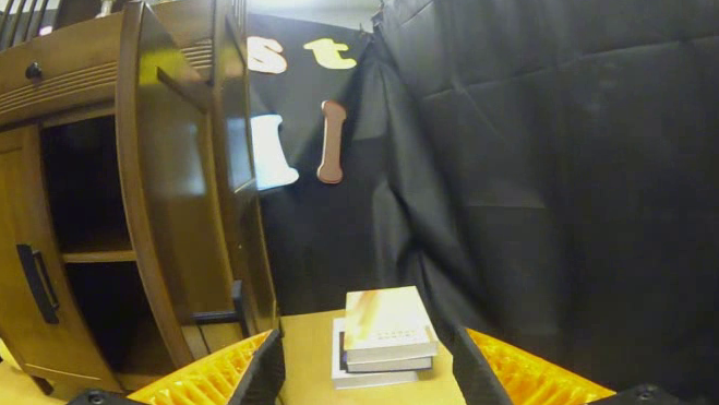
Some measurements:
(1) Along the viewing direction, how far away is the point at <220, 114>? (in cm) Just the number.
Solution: 39.8
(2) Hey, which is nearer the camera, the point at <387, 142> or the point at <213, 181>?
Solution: point at <213, 181>
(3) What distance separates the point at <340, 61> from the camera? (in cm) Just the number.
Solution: 141.6
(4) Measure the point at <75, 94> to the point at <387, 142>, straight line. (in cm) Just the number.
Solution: 119.9
